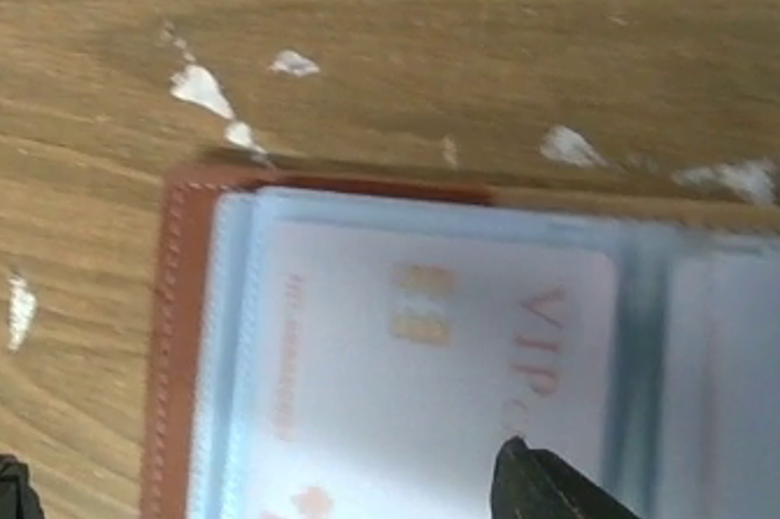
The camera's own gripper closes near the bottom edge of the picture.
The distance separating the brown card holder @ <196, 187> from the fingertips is 2.9 inches.
